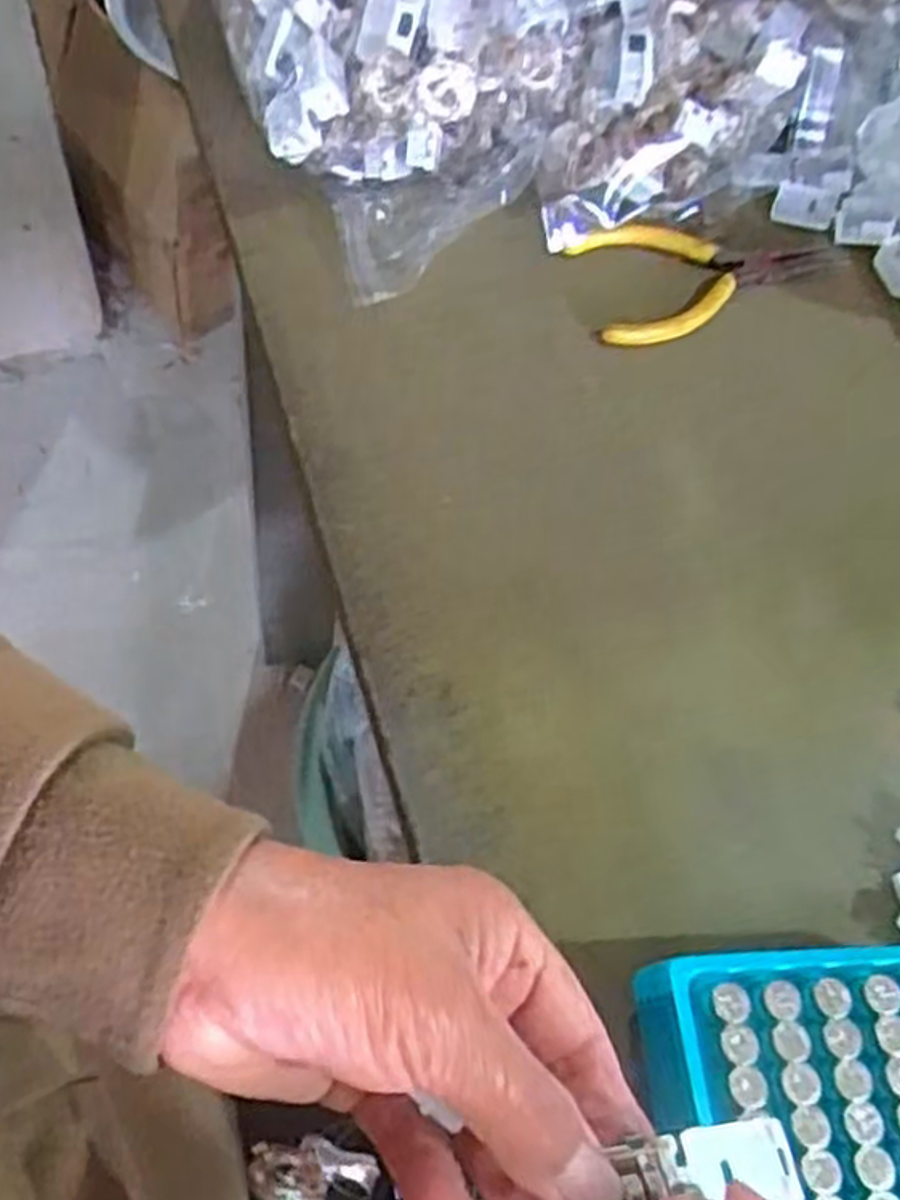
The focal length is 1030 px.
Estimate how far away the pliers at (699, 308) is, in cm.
46.4
